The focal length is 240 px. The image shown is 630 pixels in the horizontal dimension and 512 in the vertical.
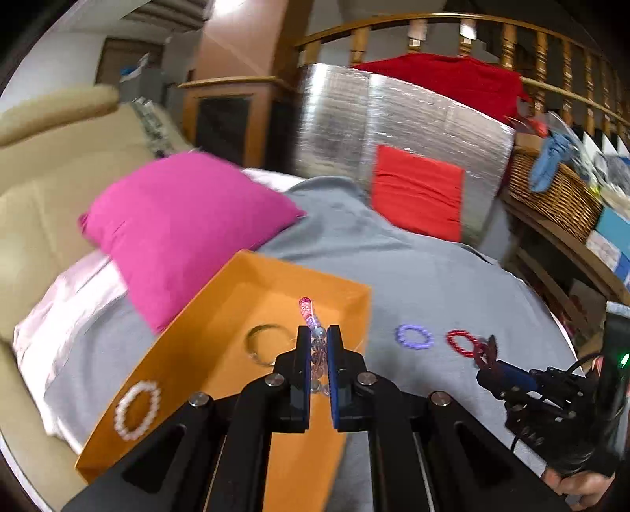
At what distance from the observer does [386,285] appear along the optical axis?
45.4cm

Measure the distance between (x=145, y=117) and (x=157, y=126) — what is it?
0.066 meters

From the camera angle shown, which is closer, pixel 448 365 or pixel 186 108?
pixel 448 365

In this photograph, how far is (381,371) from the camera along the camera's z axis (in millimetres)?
288

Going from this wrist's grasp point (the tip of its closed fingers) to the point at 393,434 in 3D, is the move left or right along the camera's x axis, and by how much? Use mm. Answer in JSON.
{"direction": "right", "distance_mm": 20}

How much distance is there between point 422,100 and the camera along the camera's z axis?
774 millimetres

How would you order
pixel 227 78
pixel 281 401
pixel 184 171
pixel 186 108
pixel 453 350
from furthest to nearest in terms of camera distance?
1. pixel 186 108
2. pixel 227 78
3. pixel 184 171
4. pixel 453 350
5. pixel 281 401

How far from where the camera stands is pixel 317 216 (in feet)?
1.976

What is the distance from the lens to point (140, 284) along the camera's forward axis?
0.857 ft

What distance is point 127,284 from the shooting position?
265 mm

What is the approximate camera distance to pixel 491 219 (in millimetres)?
977

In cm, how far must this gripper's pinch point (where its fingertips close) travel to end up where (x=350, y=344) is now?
15.5

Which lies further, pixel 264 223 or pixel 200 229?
pixel 264 223

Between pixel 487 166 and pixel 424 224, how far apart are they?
0.486 meters

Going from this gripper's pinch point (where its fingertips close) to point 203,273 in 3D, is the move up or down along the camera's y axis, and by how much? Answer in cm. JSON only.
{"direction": "up", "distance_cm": 2.9}

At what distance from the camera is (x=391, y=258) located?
21.87 inches

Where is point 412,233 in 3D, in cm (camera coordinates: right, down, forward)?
(36.0, -13.5, 82.9)

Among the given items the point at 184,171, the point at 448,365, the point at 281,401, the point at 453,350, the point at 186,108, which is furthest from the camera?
the point at 186,108

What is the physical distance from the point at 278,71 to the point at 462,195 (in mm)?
950

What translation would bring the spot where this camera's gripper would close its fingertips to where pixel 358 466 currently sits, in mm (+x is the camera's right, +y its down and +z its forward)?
(45, 163, 50)

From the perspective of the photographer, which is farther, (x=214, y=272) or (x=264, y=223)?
(x=264, y=223)

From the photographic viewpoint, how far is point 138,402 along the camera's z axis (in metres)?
0.165

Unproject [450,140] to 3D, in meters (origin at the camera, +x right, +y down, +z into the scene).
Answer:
(0.604, -0.575, 0.836)

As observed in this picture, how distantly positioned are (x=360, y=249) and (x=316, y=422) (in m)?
0.417

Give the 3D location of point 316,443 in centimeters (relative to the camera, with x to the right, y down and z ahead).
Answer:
(0.2, 17.4, 19.7)

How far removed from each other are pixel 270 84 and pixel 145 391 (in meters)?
0.973

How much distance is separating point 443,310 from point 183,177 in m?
0.562
